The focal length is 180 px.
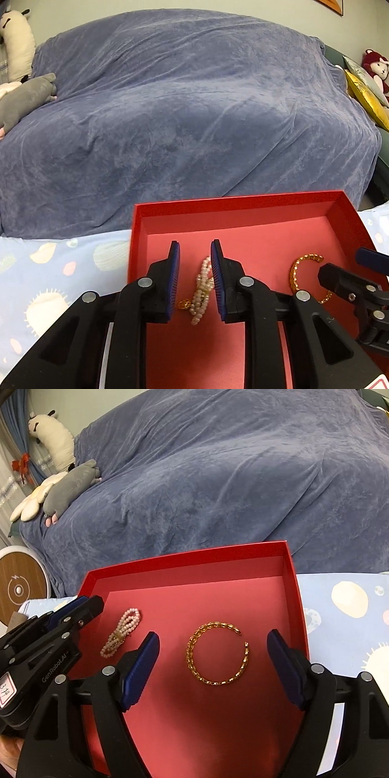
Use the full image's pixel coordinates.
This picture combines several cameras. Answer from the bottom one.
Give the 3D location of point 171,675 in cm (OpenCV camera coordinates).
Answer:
(-2.3, 8.6, 15.8)

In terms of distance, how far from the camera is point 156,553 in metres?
0.70

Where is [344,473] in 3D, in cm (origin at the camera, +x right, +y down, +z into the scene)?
(44.6, -34.0, 34.1)

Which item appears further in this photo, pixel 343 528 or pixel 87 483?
pixel 87 483

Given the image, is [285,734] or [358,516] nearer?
[285,734]

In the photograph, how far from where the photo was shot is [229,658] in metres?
0.15

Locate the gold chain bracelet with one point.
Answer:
(217, 653)

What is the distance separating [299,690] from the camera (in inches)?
2.38

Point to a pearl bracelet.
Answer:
[121, 631]

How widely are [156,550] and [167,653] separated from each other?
22.03 inches

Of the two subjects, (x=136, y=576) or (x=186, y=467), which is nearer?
(x=136, y=576)

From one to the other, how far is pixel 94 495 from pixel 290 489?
797 mm

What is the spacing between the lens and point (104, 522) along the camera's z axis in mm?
644

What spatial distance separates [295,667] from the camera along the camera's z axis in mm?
71

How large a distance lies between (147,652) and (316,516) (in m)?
0.59

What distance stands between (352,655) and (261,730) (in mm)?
103

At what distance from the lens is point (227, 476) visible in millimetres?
466

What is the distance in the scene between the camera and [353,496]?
0.37m

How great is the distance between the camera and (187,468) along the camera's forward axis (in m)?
0.51

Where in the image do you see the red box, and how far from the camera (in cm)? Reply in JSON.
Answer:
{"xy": [182, 566], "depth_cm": 19.2}
